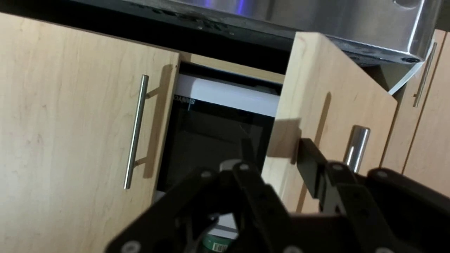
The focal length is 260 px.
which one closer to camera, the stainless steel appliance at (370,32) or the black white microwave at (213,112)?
The stainless steel appliance, it seems.
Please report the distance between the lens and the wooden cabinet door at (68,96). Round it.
About 46 cm from the camera.
